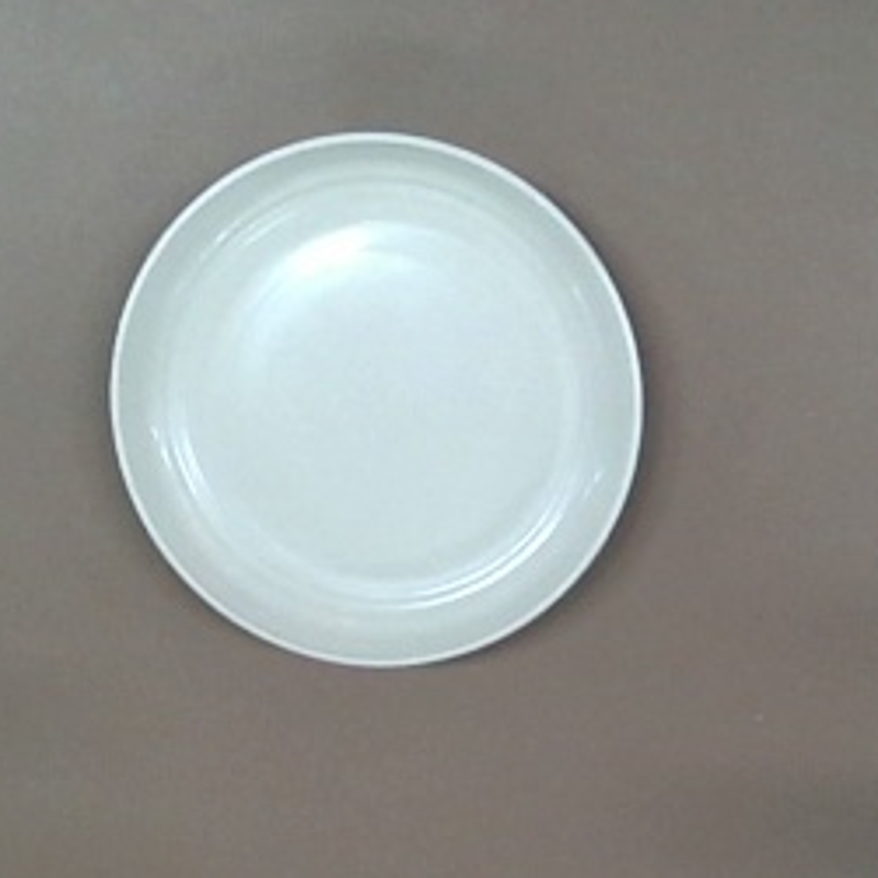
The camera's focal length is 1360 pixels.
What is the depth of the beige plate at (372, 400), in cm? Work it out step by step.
Actual size ≈ 20.0 cm
Edges: (376, 134), (376, 666)
Size in the image = 666 - 134 = 532 px
Depth = focal length * actual size / size in the image = 1360 * 20.0 / 532 = 51.1 cm
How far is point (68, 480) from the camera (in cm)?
54.4
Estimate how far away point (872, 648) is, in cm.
53.8
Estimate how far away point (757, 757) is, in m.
0.550
